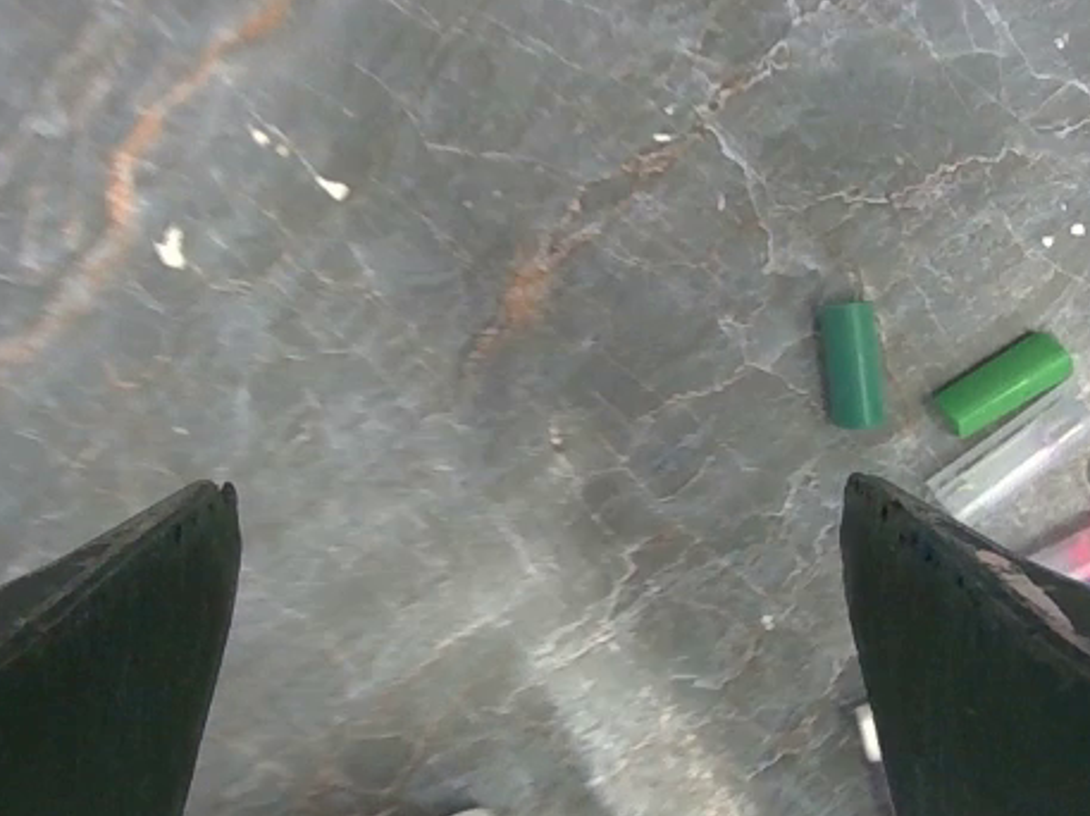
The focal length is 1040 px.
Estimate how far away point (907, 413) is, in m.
0.25
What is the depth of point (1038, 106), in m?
0.25
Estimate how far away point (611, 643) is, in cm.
26.6
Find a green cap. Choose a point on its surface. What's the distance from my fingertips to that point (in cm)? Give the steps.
Where the fingertips would meet: pixel (536, 504), depth ~ 14.9 cm
Green cap: pixel (993, 390), depth ~ 24.6 cm
Ahead = object depth - fingertip depth = 24.6 - 14.9 = 9.7 cm
Right of the fingertips ~ 10.8 cm
Down from the fingertips ~ -1.5 cm
Distance = sqrt(ahead**2 + right**2 + down**2) = sqrt(9.7**2 + 10.8**2 + (-1.5)**2) = 14.6 cm
